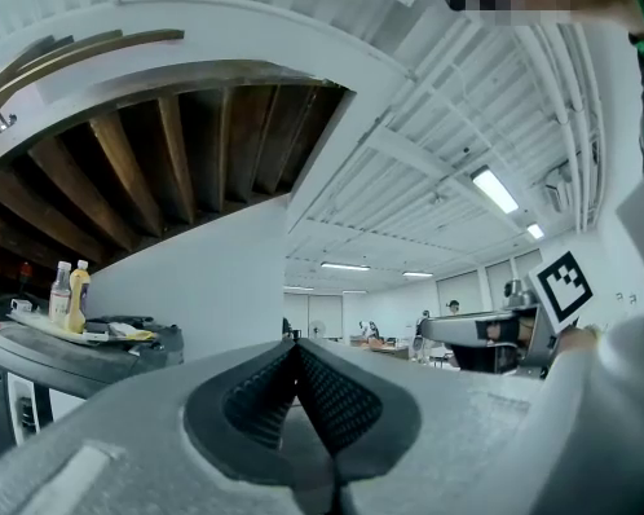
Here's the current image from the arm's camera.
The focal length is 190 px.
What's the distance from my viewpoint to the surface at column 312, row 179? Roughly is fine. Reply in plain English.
The surface at column 312, row 179 sits about 5 feet away.

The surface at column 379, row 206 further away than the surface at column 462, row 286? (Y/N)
N

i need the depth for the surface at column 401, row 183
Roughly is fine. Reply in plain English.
Estimated at 7 feet.

